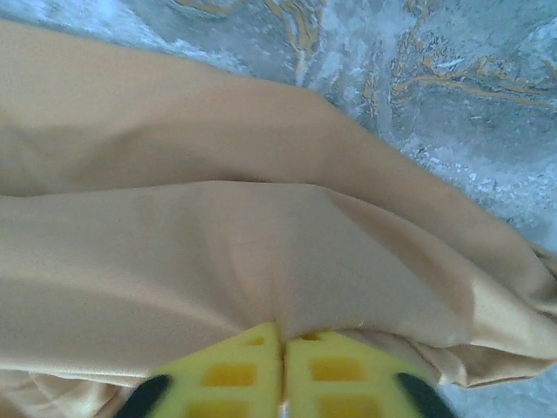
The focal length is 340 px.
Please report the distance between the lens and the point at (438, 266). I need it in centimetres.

14.4 centimetres.

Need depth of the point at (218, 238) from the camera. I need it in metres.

0.137 metres.

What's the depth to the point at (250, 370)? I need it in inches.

2.8 inches.

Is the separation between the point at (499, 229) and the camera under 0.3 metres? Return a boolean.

True

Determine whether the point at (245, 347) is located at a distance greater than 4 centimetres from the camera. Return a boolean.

True

